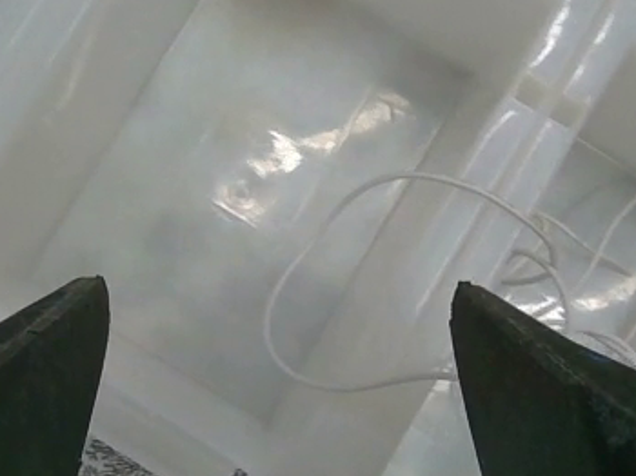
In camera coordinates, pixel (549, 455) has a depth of 98 mm.
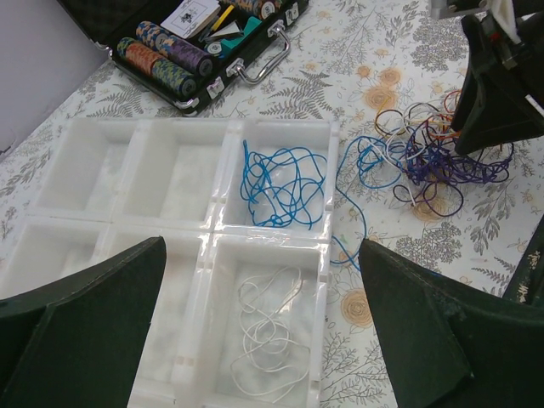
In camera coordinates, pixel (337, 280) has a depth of 380 mm.
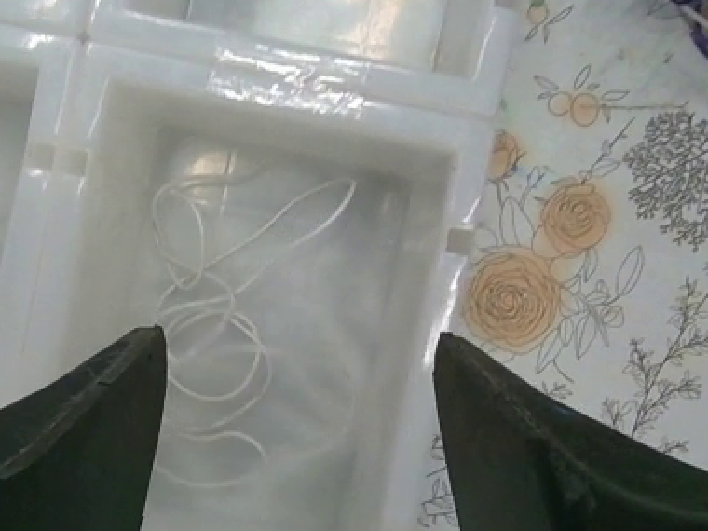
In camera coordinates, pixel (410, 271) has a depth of 247 mm.
